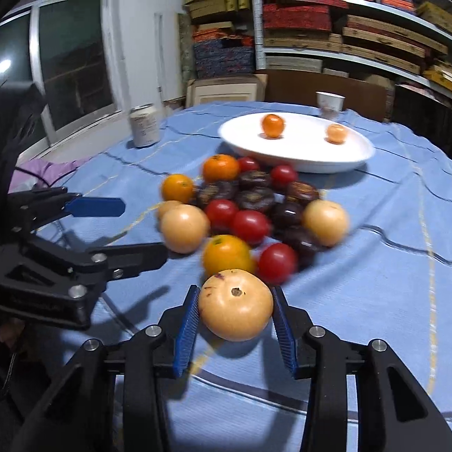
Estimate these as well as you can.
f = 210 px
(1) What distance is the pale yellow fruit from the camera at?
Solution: 10.1 centimetres
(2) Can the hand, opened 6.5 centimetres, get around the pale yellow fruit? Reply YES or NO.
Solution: YES
